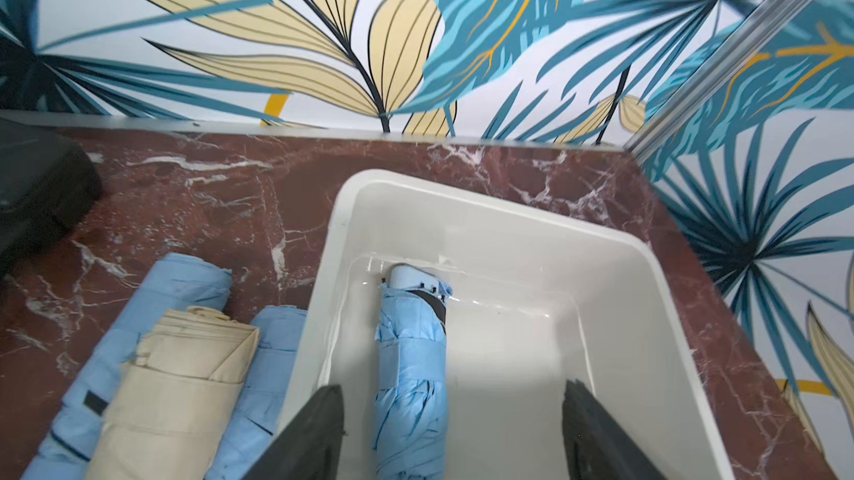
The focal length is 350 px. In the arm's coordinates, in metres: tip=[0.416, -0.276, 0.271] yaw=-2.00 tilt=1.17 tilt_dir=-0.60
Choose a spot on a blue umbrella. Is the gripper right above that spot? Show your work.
Blue umbrella: at (411, 335)
Spot straight below the gripper: (332, 463)
Offset right in the image ~ 0.041 m
Offset up in the image ~ 0.081 m
Image right, in the arm's axes = (cos(yaw), sin(yaw)) = (cos(-2.00), sin(-2.00)) = (-0.416, -0.909)
Image up, in the arm's axes = (-sin(yaw), cos(yaw)) = (0.909, -0.416)
Move = offset right * image right + offset up * image up = 0.041 * (-0.416, -0.909) + 0.081 * (0.909, -0.416) = (0.057, -0.071) m
Goal = tip + move = (0.416, -0.276) + (0.057, -0.071) = (0.473, -0.347) m
Length of the move = sqrt(0.057**2 + (-0.071)**2) = 0.091 m
Lined up (within 0.02 m)? 0.091 >= 0.02, so no
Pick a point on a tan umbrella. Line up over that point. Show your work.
Tan umbrella: at (167, 414)
Spot straight below the gripper: (332, 463)
Offset right in the image ~ -0.110 m
Offset up in the image ~ 0.018 m
Image right, in the arm's axes = (cos(yaw), sin(yaw)) = (cos(-2.00), sin(-2.00)) = (-0.416, -0.909)
Image up, in the arm's axes = (-sin(yaw), cos(yaw)) = (0.909, -0.416)
Move = offset right * image right + offset up * image up = -0.110 * (-0.416, -0.909) + 0.018 * (0.909, -0.416) = (0.062, 0.093) m
Goal = tip + move = (0.416, -0.276) + (0.062, 0.093) = (0.478, -0.183) m
Length of the move = sqrt(0.062**2 + 0.093**2) = 0.112 m
Already lined up (within 0.02 m)? 0.112 >= 0.02, so no
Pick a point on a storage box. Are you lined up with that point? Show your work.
Storage box: at (561, 310)
Spot straight below the gripper: (332, 463)
Offset right in the image ~ 0.229 m
Offset up in the image ~ 0.141 m
Image right, in the arm's axes = (cos(yaw), sin(yaw)) = (cos(-2.00), sin(-2.00)) = (-0.416, -0.909)
Image up, in the arm's axes = (-sin(yaw), cos(yaw)) = (0.909, -0.416)
Move = offset right * image right + offset up * image up = 0.229 * (-0.416, -0.909) + 0.141 * (0.909, -0.416) = (0.033, -0.267) m
Goal = tip + move = (0.416, -0.276) + (0.033, -0.267) = (0.449, -0.543) m
Length of the move = sqrt(0.033**2 + (-0.267)**2) = 0.269 m
Lined up (within 0.02 m)? 0.269 >= 0.02, so no
